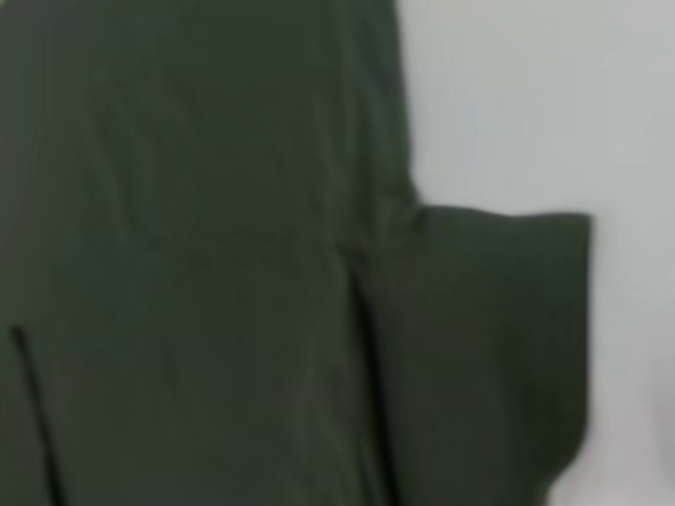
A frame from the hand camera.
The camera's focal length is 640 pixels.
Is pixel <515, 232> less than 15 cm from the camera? no
